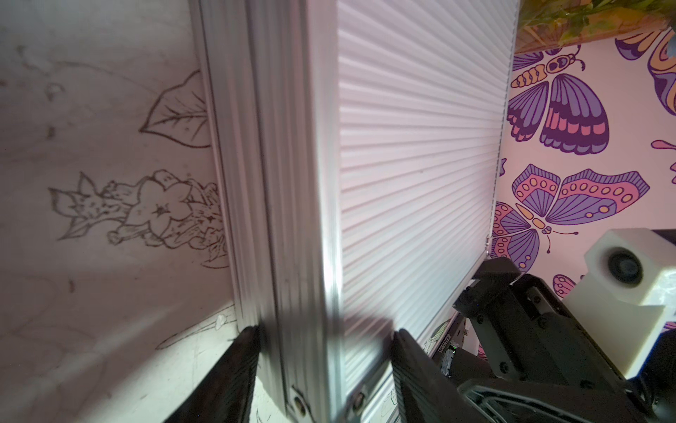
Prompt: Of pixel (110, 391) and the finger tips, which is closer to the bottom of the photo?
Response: Pixel (110, 391)

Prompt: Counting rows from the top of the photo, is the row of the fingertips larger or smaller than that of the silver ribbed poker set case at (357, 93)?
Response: Larger

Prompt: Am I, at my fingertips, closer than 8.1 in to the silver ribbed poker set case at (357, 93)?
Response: Yes

